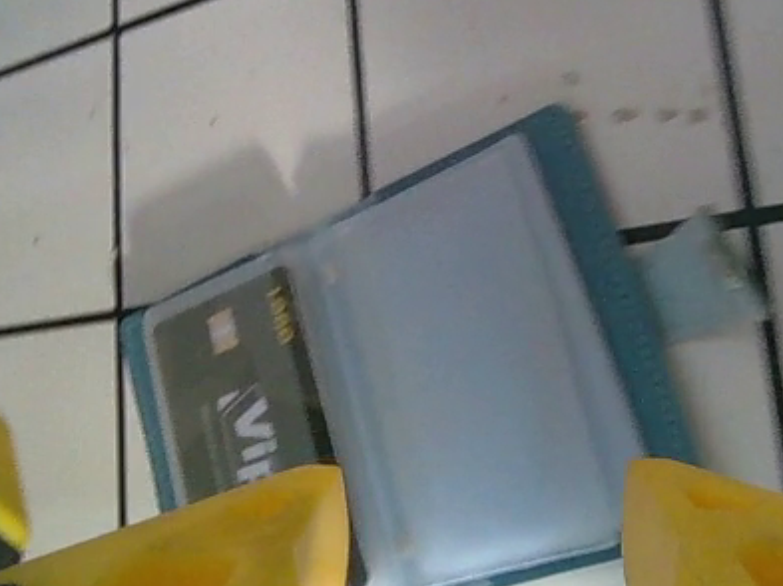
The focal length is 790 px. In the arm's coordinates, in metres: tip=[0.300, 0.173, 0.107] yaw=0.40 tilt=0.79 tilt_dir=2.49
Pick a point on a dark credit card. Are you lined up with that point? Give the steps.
Dark credit card: at (236, 369)
Where the gripper would land if it went straight down: (667, 439)
Offset right in the image: about -0.116 m
Offset up in the image: about 0.018 m
Image right, in the arm's axes = (cos(yaw), sin(yaw)) = (cos(0.40), sin(0.40)) = (0.921, 0.389)
Image up, in the arm's axes = (-sin(yaw), cos(yaw)) = (-0.389, 0.921)
Move = offset right * image right + offset up * image up = -0.116 * (0.921, 0.389) + 0.018 * (-0.389, 0.921) = (-0.114, -0.029) m
New position = tip + move = (0.300, 0.173) + (-0.114, -0.029) = (0.186, 0.144) m
Length of the move = sqrt((-0.114)^2 + (-0.029)^2) = 0.118 m
Lined up (within 0.02 m)? 0.118 >= 0.02, so no
